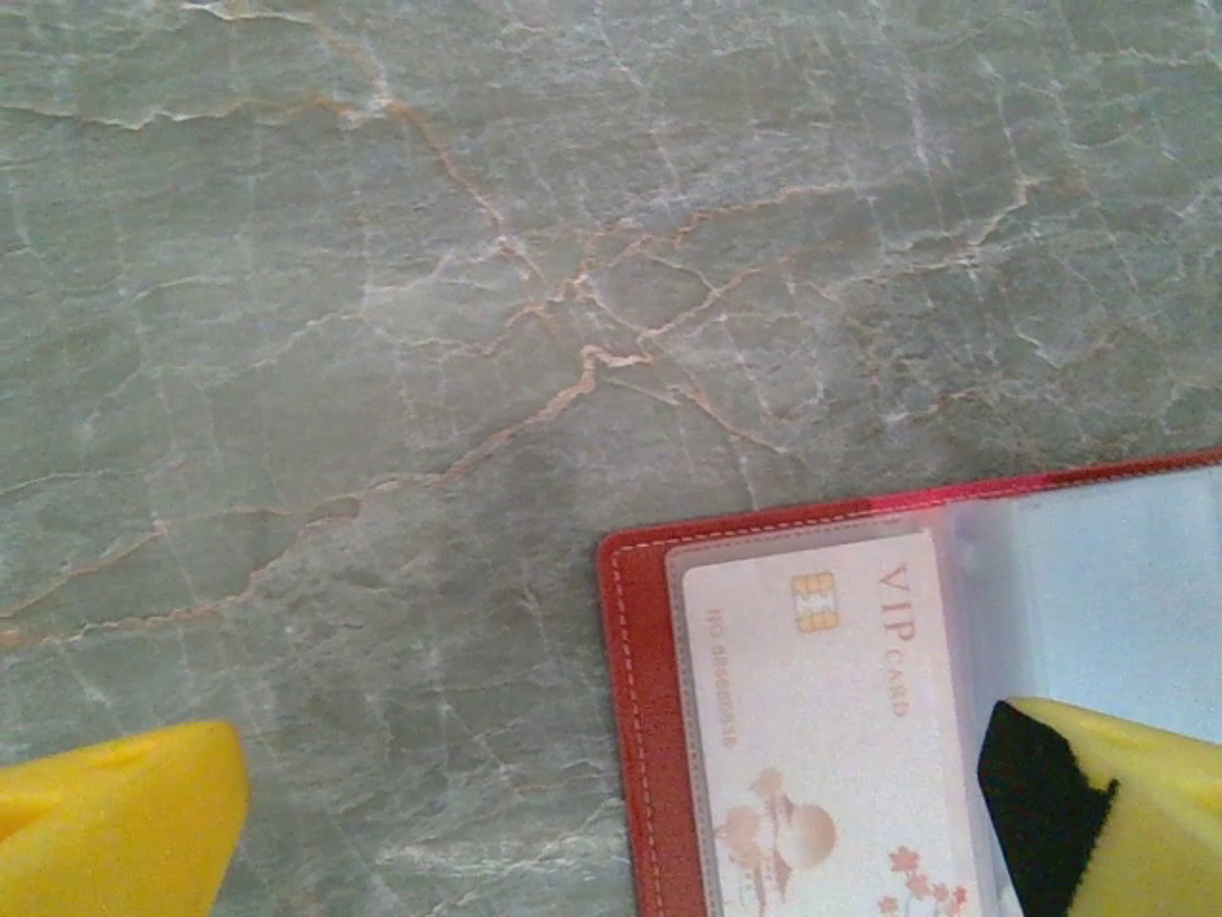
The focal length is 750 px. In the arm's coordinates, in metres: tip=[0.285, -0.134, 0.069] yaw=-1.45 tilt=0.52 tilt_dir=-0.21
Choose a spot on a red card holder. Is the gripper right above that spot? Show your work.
Red card holder: at (638, 616)
Spot straight below the gripper: (562, 643)
Error right in the picture ≈ 0.016 m
Error up in the picture ≈ 0.005 m
Picture right, in the arm's axes = (cos(yaw), sin(yaw)) = (cos(-1.45), sin(-1.45)) = (0.121, -0.993)
Picture up, in the arm's axes = (-sin(yaw), cos(yaw)) = (0.993, 0.121)
Move = error right × picture right + error up × picture up = 0.016 × (0.121, -0.993) + 0.005 × (0.993, 0.121) = (0.007, -0.015) m
New position = tip + move = (0.285, -0.134) + (0.007, -0.015) = (0.292, -0.149) m
Distance to move = √(0.007² + (-0.015)²) = 0.017 m
Lined up (within 0.02 m)? 0.017 < 0.02, so yes
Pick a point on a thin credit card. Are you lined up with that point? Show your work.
Thin credit card: at (829, 774)
Spot straight below the gripper: (562, 643)
Error right in the picture ≈ 0.057 m
Error up in the picture ≈ -0.030 m
Picture right, in the arm's axes = (cos(yaw), sin(yaw)) = (cos(-1.45), sin(-1.45)) = (0.121, -0.993)
Picture up, in the arm's axes = (-sin(yaw), cos(yaw)) = (0.993, 0.121)
Move = error right × picture right + error up × picture up = 0.057 × (0.121, -0.993) + (-0.030) × (0.993, 0.121) = (-0.023, -0.060) m
New position = tip + move = (0.285, -0.134) + (-0.023, -0.060) = (0.262, -0.194) m
Distance to move = √((-0.023)² + (-0.060)²) = 0.064 m
Lined up (within 0.02 m)? 0.064 ≥ 0.02, so no
